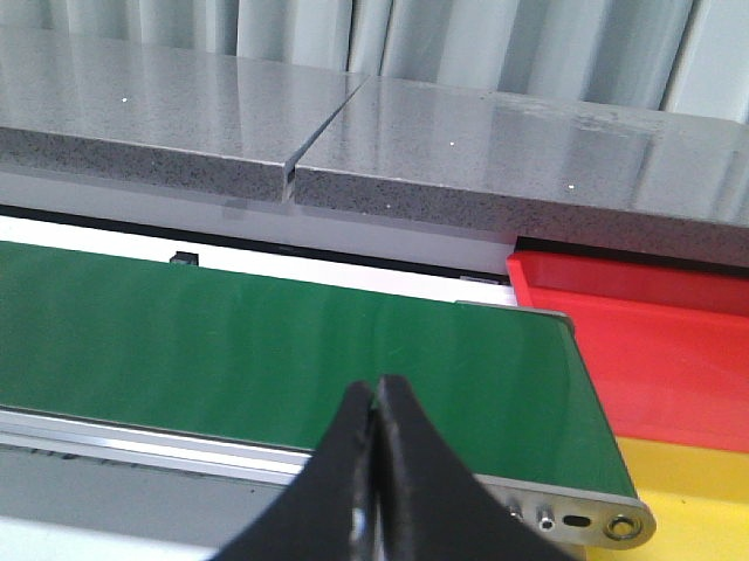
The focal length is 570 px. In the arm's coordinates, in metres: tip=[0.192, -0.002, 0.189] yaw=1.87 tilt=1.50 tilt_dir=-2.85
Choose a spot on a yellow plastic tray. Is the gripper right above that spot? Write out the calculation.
Yellow plastic tray: at (695, 487)
Where the gripper would land: below the image
Offset right in the image ≈ 0.202 m
Offset up in the image ≈ 0.166 m
Image right, in the arm's axes = (cos(yaw), sin(yaw)) = (cos(1.87), sin(1.87)) = (-0.295, 0.956)
Image up, in the arm's axes = (-sin(yaw), cos(yaw)) = (-0.956, -0.295)
Move = offset right × image right + offset up × image up = 0.202 × (-0.295, 0.956) + 0.166 × (-0.956, -0.295) = (-0.218, 0.144) m
Goal = tip + move = (0.192, -0.002) + (-0.218, 0.144) = (-0.026, 0.142) m
Length of the move = √((-0.218)² + 0.144²) = 0.261 m
Lined up (within 0.02 m)? 0.261 ≥ 0.02, so no
